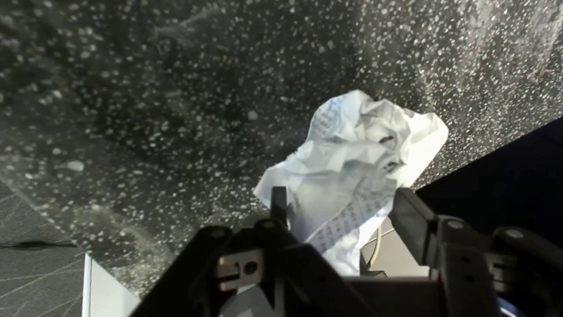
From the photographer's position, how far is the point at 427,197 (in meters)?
0.668

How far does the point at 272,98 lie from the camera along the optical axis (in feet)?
0.473

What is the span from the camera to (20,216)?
3.312 feet

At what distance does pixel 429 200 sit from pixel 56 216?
26.04 inches

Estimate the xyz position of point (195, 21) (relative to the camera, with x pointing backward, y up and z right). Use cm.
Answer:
(-11.3, 4.9, -3.0)

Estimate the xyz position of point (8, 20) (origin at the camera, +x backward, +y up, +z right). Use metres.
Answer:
(-0.093, 0.040, -0.079)

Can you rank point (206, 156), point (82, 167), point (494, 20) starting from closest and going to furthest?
point (82, 167), point (206, 156), point (494, 20)

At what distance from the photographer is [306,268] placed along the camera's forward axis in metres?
0.091

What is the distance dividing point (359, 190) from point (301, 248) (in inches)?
2.16

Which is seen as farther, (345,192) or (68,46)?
(345,192)

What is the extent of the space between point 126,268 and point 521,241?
0.582ft

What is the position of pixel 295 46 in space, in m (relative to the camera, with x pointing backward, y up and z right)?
(-0.134, 0.047, 0.005)

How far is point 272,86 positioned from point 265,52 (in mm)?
16

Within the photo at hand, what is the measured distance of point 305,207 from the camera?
146mm

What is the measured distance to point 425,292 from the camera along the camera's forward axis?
90 millimetres

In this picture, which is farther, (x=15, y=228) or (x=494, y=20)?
(x=15, y=228)

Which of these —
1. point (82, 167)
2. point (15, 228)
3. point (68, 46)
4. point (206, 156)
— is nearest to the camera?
point (68, 46)

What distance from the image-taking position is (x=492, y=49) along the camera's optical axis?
184 mm

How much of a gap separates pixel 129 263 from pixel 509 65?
9.79 inches

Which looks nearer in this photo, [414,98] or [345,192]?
[345,192]

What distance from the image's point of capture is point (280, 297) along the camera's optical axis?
103 millimetres

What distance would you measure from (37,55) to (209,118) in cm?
6.0

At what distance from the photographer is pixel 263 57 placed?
13.1cm
